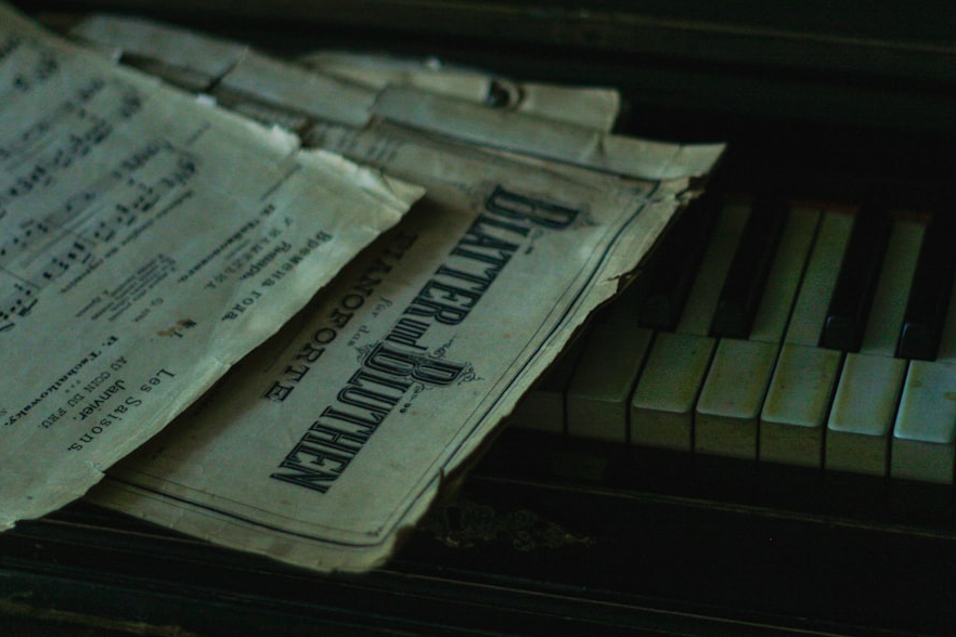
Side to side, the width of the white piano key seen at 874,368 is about 0.022 meters.
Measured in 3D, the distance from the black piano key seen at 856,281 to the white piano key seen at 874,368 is 0.050 meters.
